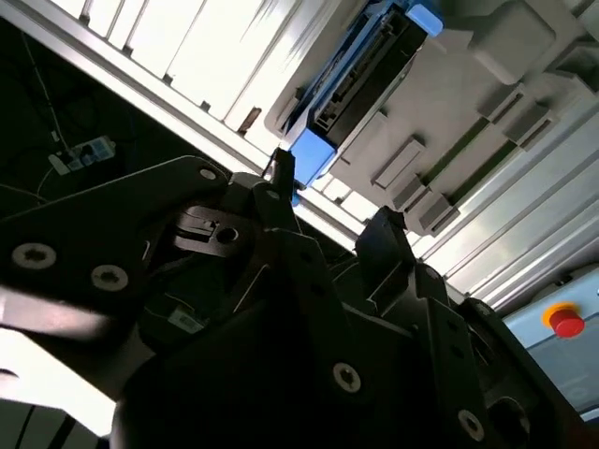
Measured point to point, the red button at (566, 321) and the disk at (360, 79) are 36.3 cm apart.
Measured from the camera, the closer of the disk at (360, 79) and the spot at (100, 21) is the disk at (360, 79).
From the viewpoint of this photo, the spot at (584, 364) is 43.8 cm away.
The depth offset of the spot at (134, 151) relative to the spot at (373, 53) is 107.8 cm.
Between the red button at (566, 321) and the spot at (26, 136), the object deeper in the scene is the spot at (26, 136).
The distance of the spot at (19, 206) from the spot at (373, 53) is about 161.3 cm.
